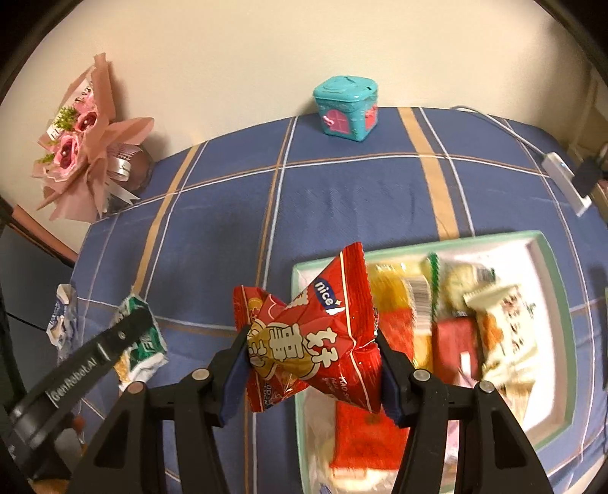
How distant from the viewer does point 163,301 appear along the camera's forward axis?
0.898 ft

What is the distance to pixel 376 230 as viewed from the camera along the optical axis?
0.794ft

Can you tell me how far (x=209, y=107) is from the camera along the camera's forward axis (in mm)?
353

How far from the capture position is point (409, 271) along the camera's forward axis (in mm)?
195

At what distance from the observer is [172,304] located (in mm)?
268

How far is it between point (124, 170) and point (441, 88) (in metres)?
0.598

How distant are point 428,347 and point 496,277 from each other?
0.123 meters

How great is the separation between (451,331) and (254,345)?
0.156 meters

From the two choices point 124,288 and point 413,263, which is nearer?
point 413,263

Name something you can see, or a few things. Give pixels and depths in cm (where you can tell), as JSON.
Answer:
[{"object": "red snack packet", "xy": [315, 334], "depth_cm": 8.4}, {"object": "white power strip", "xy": [566, 179]}, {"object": "pale green tray", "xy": [551, 266]}]

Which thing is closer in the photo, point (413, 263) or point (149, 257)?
point (413, 263)

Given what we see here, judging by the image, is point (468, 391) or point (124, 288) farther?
point (124, 288)

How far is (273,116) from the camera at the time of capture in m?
0.378

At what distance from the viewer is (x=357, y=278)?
0.295ft

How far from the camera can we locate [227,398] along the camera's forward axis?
6.8 cm

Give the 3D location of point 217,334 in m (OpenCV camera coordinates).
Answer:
(-0.100, 0.074, 0.238)

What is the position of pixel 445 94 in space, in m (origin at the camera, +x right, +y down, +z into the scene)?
(0.254, -0.320, 0.285)

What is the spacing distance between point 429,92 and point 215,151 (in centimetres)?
42.2
